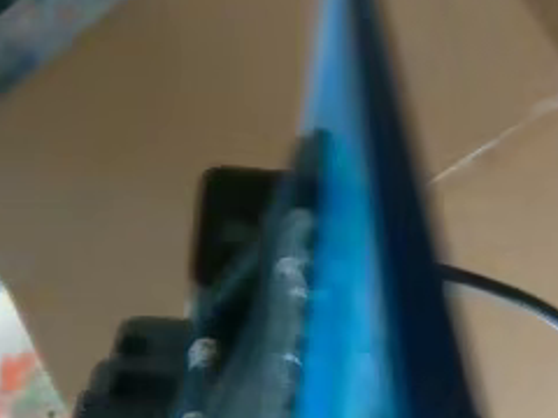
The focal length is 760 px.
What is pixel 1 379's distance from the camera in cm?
280.8

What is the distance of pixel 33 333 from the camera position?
1060 mm

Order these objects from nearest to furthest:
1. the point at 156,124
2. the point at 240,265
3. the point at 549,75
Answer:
1. the point at 240,265
2. the point at 549,75
3. the point at 156,124

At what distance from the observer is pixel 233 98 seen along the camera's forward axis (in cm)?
92.9

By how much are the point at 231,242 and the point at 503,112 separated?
655 mm

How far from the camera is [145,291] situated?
988 mm

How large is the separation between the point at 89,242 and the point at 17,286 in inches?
5.25

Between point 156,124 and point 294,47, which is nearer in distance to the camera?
point 294,47

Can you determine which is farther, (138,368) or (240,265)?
(138,368)

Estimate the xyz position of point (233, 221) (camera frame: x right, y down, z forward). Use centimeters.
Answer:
(-1.3, 0.4, 23.4)

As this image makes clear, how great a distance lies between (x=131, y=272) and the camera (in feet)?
3.263

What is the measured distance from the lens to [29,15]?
3.499ft

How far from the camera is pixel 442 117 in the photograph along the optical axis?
84.2cm

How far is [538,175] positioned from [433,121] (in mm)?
132

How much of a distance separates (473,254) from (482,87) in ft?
0.617

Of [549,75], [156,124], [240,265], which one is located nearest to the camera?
[240,265]

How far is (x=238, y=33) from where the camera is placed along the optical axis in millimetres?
921

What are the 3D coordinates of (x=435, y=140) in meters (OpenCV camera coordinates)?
(0.180, -0.078, 0.846)

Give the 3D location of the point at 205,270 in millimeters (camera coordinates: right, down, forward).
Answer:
(-21, 18, 227)

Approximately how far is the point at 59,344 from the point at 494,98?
25.57 inches

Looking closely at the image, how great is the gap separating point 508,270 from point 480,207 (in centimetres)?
7.7

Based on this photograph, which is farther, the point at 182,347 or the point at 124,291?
the point at 124,291

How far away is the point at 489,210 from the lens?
829 millimetres
